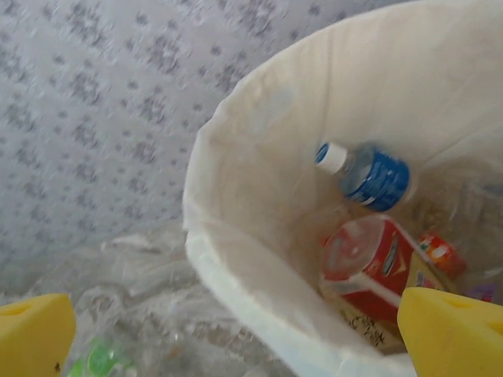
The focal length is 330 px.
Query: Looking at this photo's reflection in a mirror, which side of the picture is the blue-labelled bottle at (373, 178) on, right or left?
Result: Left.
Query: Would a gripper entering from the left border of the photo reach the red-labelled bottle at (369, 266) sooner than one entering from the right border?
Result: No.
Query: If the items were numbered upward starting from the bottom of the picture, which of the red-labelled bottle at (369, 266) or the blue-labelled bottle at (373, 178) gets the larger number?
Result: The blue-labelled bottle.
